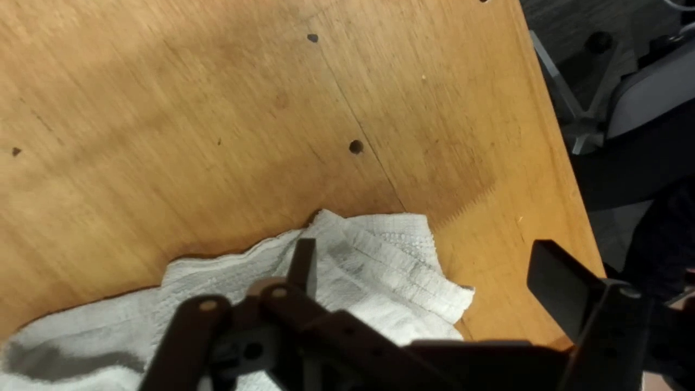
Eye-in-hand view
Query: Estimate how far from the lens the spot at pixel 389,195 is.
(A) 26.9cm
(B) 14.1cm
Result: A
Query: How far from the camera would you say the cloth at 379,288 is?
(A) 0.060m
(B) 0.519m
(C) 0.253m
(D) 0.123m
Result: C
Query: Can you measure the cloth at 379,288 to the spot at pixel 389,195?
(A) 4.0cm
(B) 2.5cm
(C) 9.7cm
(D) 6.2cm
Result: D
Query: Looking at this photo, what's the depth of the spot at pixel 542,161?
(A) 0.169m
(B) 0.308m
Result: B
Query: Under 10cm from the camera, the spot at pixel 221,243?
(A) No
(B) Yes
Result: A
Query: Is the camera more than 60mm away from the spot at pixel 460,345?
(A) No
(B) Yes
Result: B
